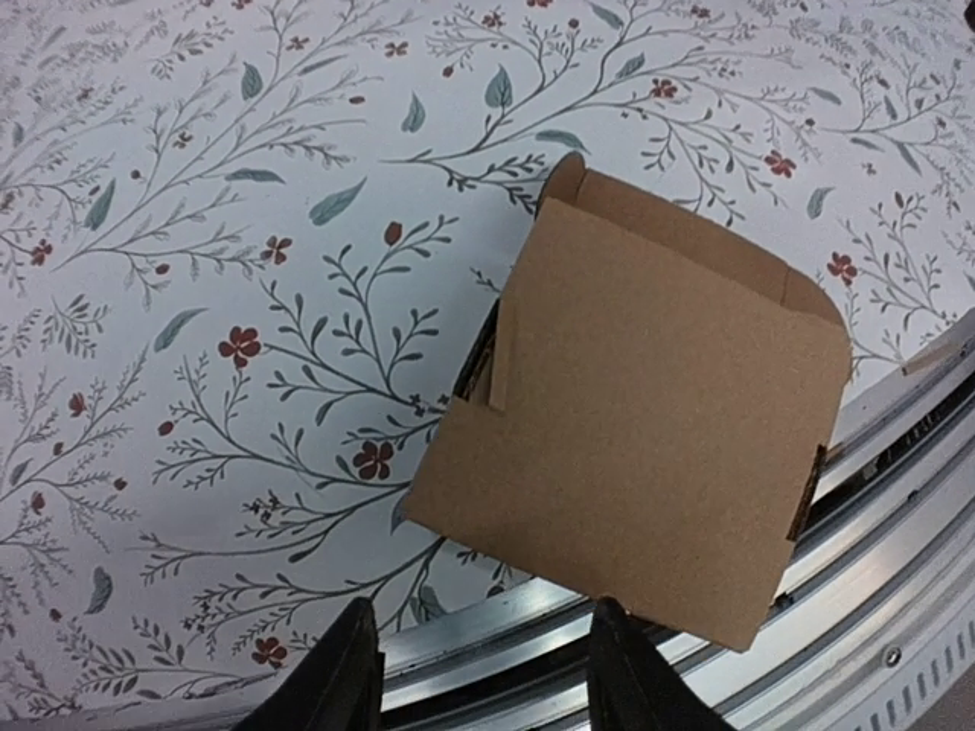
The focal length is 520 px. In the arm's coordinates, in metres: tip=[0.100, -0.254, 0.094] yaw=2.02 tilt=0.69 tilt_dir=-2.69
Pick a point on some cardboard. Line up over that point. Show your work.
Cardboard: pixel (628, 450)
Where the gripper would land: (484, 561)
Error right in the image ≈ 0.038 m
Error up in the image ≈ 0.037 m
Image right, in the arm's axes = (cos(yaw), sin(yaw)) = (cos(2.02), sin(2.02)) = (-0.434, 0.901)
Image up, in the arm's axes = (-sin(yaw), cos(yaw)) = (-0.901, -0.434)
Move = error right × image right + error up × image up = 0.038 × (-0.434, 0.901) + 0.037 × (-0.901, -0.434) = (-0.050, 0.018) m
New position = tip + move = (0.100, -0.254) + (-0.050, 0.018) = (0.050, -0.236) m
Distance to move = √((-0.050)² + 0.018²) = 0.053 m
Lined up before the move (within 0.02 m)? 0.053 ≥ 0.02, so no
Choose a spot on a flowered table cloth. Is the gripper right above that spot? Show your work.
Flowered table cloth: pixel (268, 201)
Where the gripper would land: (484, 561)
Error right in the image ≈ -0.103 m
Error up in the image ≈ 0.155 m
Image right, in the arm's axes = (cos(yaw), sin(yaw)) = (cos(2.02), sin(2.02)) = (-0.434, 0.901)
Image up, in the arm's axes = (-sin(yaw), cos(yaw)) = (-0.901, -0.434)
Move = error right × image right + error up × image up = -0.103 × (-0.434, 0.901) + 0.155 × (-0.901, -0.434) = (-0.095, -0.160) m
New position = tip + move = (0.100, -0.254) + (-0.095, -0.160) = (0.005, -0.414) m
Distance to move = √((-0.095)² + (-0.160)²) = 0.186 m
Lined up (within 0.02 m)? 0.186 ≥ 0.02, so no
